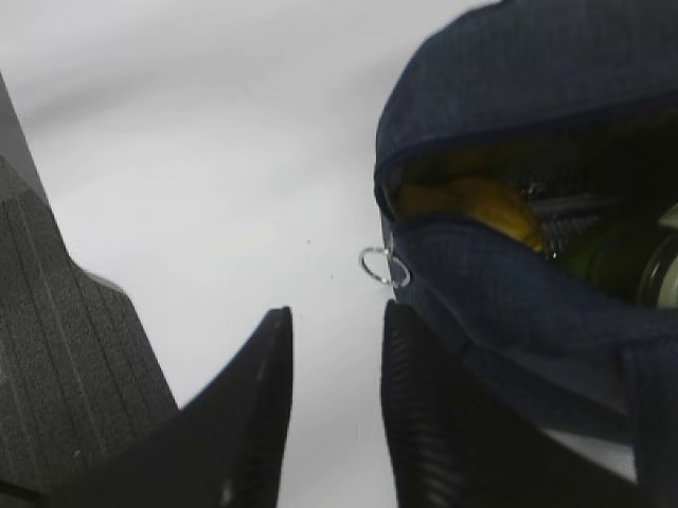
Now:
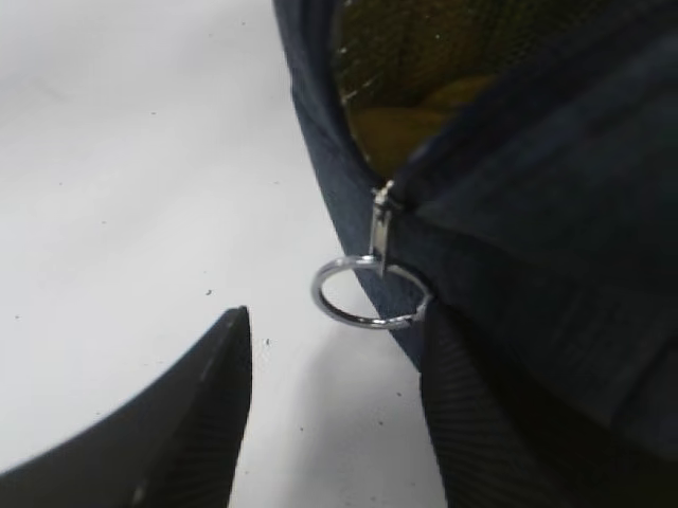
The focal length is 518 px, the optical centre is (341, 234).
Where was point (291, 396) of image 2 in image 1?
[331, 307]
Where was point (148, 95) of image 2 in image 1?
[306, 109]
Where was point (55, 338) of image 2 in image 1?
[222, 237]
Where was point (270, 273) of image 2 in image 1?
[341, 242]
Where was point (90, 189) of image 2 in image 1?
[258, 160]
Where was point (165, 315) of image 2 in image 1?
[280, 245]
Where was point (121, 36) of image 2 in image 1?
[301, 60]
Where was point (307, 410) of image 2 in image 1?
[337, 316]
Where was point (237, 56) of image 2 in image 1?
[368, 99]
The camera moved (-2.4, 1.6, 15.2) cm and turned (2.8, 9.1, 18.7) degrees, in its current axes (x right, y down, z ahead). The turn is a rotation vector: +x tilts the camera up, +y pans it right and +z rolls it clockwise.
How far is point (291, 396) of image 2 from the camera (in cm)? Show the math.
Same point in image 1: (331, 307)
Lens distortion: small
With the camera's turn undone = (331, 307) rotated by (-2.8, -9.1, -18.7) degrees = (278, 346)
Shift in y = 346 − 396 = -50 px
Pixels from centre = 346 − 234 = 112 px
Depth = (focal length × move down − pixels from centre × move ahead) / shift = (518 × 1.6 − 112 × 15.2) / (-50) = (828.8 − 1702.4) / (-50) = -873.6 / (-50) = 17.5 cm
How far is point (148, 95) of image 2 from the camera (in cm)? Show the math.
Same point in image 1: (306, 109)
Lens distortion: small
With the camera's turn undone = (306, 109) rotated by (-2.8, -9.1, -18.7) degrees = (189, 163)
Shift in y = 163 − 95 = 68 px
Pixels from centre = 163 − 234 = -71 px
Depth = (focal length × move down − pixels from centre × move ahead) / shift = (518 × 1.6 − (-71) × 15.2) / 68 = (828.8 − (-1079.2)) / 68 = 1908 / 68 = 28.1 cm
